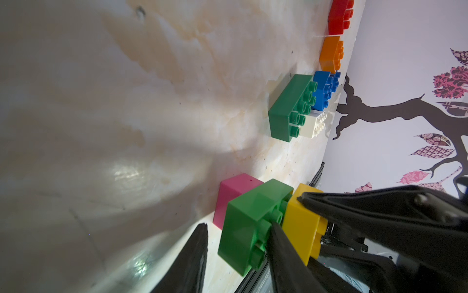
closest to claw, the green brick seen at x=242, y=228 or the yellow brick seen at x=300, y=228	green brick
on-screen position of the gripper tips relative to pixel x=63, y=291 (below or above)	above
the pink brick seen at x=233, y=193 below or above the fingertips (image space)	above
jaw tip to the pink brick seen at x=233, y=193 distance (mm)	21
